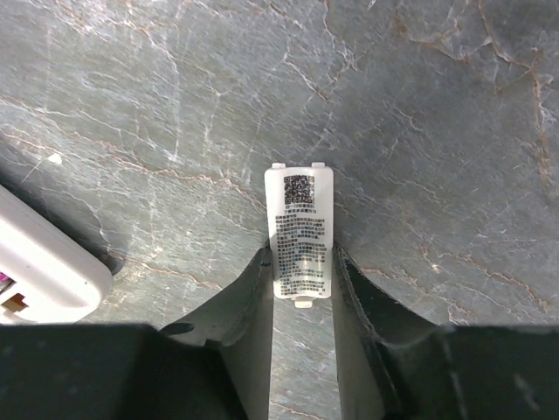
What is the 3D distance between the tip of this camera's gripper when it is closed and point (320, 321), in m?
0.044

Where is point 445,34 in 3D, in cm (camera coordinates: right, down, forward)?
(4.8, -5.1, 10.5)

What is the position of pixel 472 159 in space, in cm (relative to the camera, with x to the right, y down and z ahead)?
(6.7, -1.7, 12.5)

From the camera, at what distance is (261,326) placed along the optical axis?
0.093 metres

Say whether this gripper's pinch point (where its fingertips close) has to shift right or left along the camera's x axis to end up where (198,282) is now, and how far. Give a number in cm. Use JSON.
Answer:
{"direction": "left", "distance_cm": 4.4}

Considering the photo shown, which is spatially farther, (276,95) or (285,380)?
(285,380)

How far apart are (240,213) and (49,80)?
0.073 m

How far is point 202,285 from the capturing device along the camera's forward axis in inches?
6.53

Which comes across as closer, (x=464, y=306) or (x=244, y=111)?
(x=244, y=111)

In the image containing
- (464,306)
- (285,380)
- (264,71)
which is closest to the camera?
(264,71)

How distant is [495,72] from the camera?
0.109m

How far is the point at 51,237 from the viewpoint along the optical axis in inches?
5.65

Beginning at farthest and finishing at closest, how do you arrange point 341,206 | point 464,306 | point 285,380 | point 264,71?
1. point 285,380
2. point 464,306
3. point 341,206
4. point 264,71

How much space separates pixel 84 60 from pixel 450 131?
0.116 metres

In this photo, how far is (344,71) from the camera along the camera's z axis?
113 millimetres

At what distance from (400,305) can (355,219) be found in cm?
5.9

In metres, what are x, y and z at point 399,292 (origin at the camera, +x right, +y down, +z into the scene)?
(0.053, 0.036, 0.162)

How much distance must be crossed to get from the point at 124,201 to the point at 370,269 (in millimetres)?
100

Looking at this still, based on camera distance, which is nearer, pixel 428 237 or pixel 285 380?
pixel 428 237

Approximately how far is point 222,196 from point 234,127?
0.027 metres

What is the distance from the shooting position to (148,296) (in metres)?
0.171

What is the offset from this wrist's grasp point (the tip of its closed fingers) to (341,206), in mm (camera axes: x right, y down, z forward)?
(14, -19, -10)

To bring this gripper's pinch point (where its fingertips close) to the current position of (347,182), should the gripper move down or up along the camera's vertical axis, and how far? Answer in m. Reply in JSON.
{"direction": "up", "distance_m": 0.027}

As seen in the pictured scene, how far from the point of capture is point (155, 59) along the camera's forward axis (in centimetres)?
11.5

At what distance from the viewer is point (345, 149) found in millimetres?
127

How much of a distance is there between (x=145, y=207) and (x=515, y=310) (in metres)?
0.166

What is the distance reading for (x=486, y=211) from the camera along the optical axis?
0.137 m
